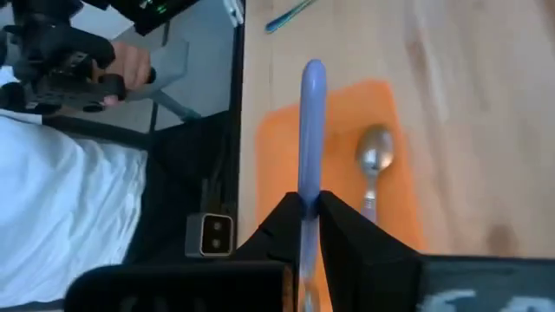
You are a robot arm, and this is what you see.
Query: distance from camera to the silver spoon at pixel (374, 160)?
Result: Along the camera's viewing axis, the silver spoon at pixel (374, 160) is 25.6 cm out.
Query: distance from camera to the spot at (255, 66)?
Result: Along the camera's viewing axis, the spot at (255, 66) is 39.0 cm out.
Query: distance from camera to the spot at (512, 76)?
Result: Along the camera's viewing axis, the spot at (512, 76) is 22.8 cm out.
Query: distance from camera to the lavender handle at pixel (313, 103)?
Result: Along the camera's viewing axis, the lavender handle at pixel (313, 103) is 9.0 cm out.
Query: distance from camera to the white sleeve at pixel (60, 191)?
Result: Along the camera's viewing axis, the white sleeve at pixel (60, 191) is 45.5 cm out.
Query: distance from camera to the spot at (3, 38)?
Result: Along the camera's viewing axis, the spot at (3, 38) is 31.7 cm out.
